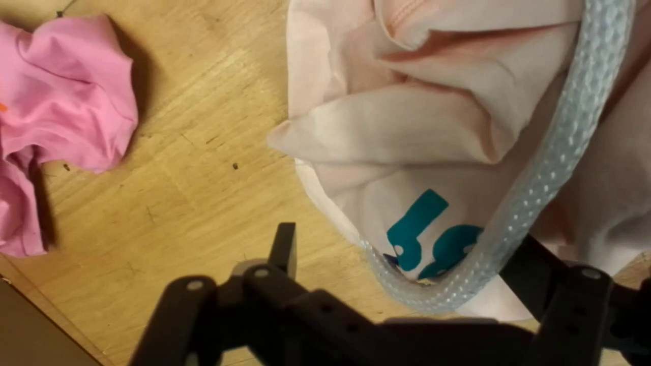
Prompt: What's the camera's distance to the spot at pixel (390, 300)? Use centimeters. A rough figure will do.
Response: 28 cm

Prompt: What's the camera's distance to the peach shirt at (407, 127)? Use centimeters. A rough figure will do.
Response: 14 cm

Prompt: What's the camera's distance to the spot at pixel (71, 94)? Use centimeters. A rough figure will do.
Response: 24 cm

